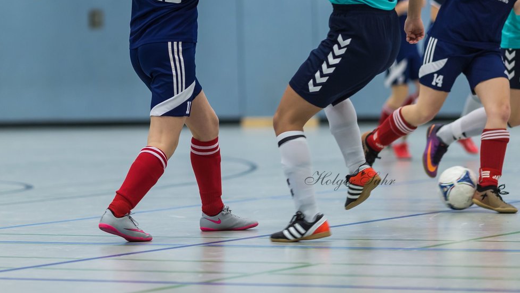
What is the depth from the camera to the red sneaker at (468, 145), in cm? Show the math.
Opposite edges: (463, 138), (476, 154)
True span across the line of sight ≈ 17.4 cm
Span in the image = √((476 - 463)² + (154 - 138)²) = 21 px
Focal length ≈ 1950 px
Distance = focal length × true span / span in the image = 1950 × 17.4 / 21 = 1615.7 cm
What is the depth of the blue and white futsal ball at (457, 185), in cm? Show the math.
Opposite edges: (457, 165), (457, 210)
True span across the line of sight ≈ 22.5 cm
Span in the image = 210 - 165 = 45 px
Distance = focal length × true span / span in the image = 1950 × 22.5 / 45 = 975.0 cm
